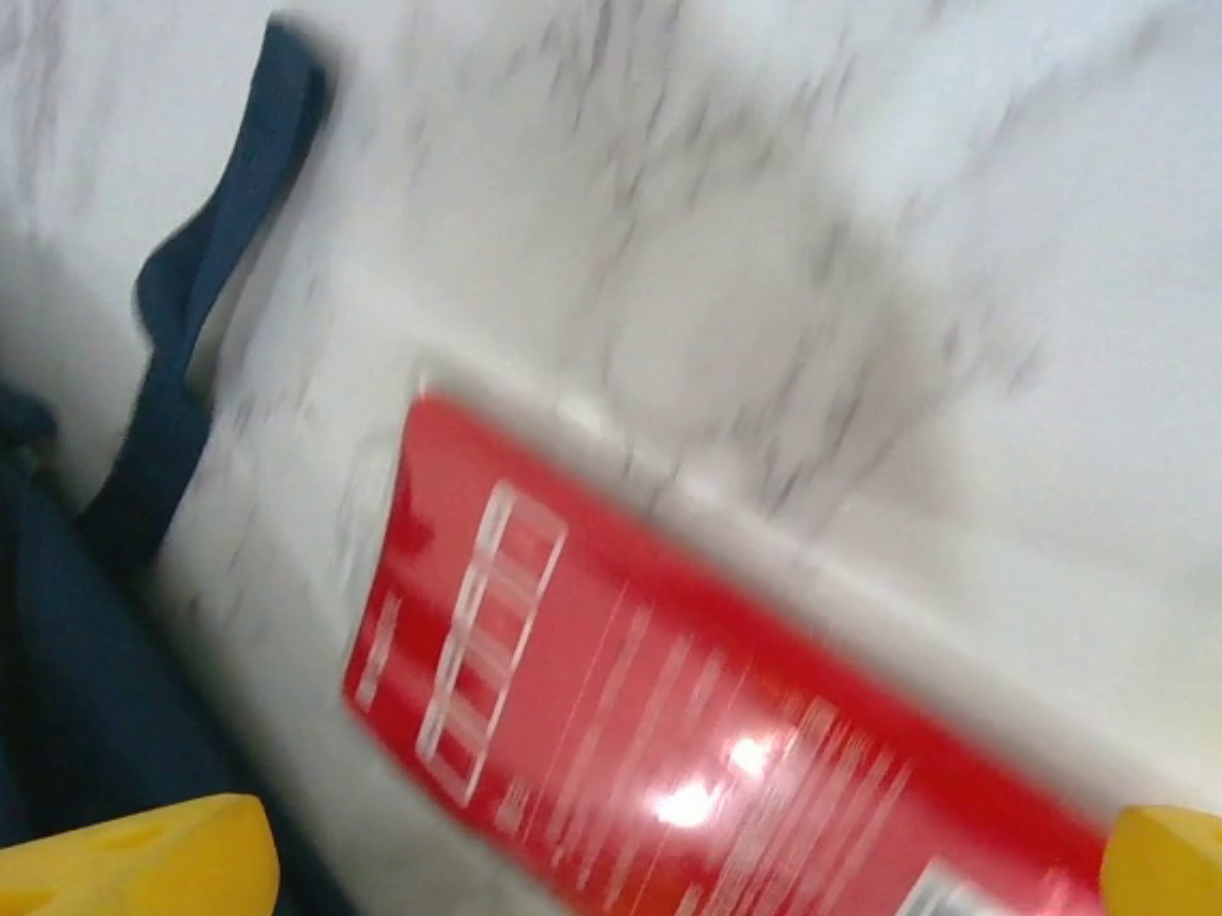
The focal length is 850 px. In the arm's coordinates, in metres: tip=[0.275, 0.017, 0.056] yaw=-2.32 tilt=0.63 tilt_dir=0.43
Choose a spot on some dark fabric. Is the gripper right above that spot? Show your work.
Dark fabric: at (108, 733)
Spot straight below the gripper: (832, 726)
Gap right in the picture: about -0.176 m
Gap up in the picture: about -0.038 m
Picture right, in the arm's axes = (cos(yaw), sin(yaw)) = (cos(-2.32), sin(-2.32)) = (-0.681, -0.732)
Picture up, in the arm's axes = (-sin(yaw), cos(yaw)) = (0.732, -0.681)
Move = gap right * picture right + gap up * picture up = -0.176 * (-0.681, -0.732) + (-0.038) * (0.732, -0.681) = (0.092, 0.155) m
New position = tip + move = (0.275, 0.017) + (0.092, 0.155) = (0.367, 0.172) m
Distance to move = sqrt(0.092^2 + 0.155^2) = 0.180 m
Lined up (within 0.02 m)? 0.180 >= 0.02, so no
